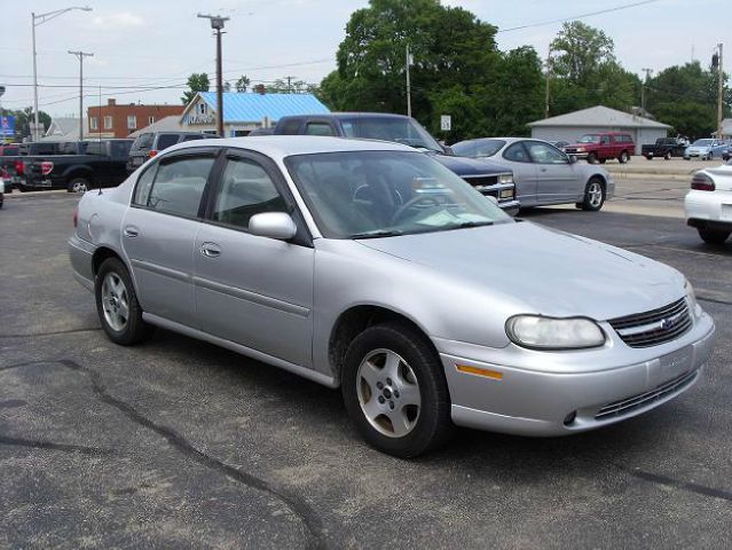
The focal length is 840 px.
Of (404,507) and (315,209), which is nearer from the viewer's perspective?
(404,507)

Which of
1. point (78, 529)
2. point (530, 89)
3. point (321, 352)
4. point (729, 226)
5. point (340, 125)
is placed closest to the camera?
point (78, 529)

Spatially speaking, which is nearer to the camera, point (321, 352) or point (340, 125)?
point (321, 352)

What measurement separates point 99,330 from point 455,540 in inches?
169

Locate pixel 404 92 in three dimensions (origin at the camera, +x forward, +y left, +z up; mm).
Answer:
(78625, -3659, 17166)

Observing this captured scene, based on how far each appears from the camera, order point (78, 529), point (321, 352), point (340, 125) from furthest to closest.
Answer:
point (340, 125), point (321, 352), point (78, 529)

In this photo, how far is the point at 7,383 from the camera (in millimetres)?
5281

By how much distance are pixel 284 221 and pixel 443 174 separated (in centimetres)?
139

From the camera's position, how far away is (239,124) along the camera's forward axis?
224 feet

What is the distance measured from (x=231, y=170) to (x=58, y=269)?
535cm

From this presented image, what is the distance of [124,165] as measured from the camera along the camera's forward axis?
2386 cm

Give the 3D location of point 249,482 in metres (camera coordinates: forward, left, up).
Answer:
(3.76, 0.53, -0.94)

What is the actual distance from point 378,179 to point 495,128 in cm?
6913

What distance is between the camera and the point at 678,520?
11.0 ft

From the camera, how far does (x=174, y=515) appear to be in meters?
3.46

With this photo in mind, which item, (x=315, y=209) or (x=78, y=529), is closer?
(x=78, y=529)

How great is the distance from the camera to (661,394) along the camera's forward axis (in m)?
3.92

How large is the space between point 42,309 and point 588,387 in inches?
217

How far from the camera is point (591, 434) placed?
430 cm

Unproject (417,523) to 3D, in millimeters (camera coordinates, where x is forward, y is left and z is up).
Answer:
(3363, -207, -997)

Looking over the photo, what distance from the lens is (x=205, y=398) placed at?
16.3ft

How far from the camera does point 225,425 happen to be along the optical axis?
4504 mm

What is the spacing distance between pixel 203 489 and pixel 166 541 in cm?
46
